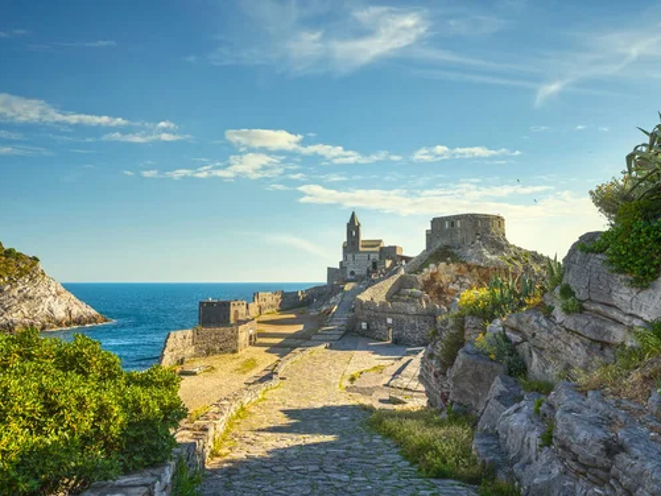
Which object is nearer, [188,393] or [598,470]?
[598,470]

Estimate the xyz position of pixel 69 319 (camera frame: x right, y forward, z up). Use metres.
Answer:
(-47.46, 76.89, -13.09)

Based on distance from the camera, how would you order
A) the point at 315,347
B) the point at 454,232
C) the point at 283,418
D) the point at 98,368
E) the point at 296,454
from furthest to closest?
the point at 454,232
the point at 315,347
the point at 283,418
the point at 296,454
the point at 98,368

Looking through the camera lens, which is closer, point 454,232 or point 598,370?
point 598,370

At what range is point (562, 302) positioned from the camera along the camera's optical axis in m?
10.4

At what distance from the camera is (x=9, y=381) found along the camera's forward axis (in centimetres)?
492

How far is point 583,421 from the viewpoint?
627 cm

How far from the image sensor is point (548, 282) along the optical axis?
41.1ft

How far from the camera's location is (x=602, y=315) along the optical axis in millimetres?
9532

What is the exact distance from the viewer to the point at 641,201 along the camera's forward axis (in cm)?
995

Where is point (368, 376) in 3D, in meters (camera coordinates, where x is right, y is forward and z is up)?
(1.97, 22.71, -6.71)

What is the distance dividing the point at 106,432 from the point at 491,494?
20.2ft

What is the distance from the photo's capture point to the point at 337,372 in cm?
2358

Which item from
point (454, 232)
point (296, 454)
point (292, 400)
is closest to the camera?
point (296, 454)

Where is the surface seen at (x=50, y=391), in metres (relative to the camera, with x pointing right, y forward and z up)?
(-3.56, 5.37, -1.82)

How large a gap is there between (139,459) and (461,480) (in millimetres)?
5723

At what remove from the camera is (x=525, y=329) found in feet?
38.4

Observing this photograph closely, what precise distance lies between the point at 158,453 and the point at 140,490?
979 mm

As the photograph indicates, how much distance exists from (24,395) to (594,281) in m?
10.7

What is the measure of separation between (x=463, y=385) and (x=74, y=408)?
10.0 m

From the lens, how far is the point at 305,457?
998 cm

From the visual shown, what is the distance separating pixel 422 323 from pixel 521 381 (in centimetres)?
2179

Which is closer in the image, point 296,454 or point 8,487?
point 8,487
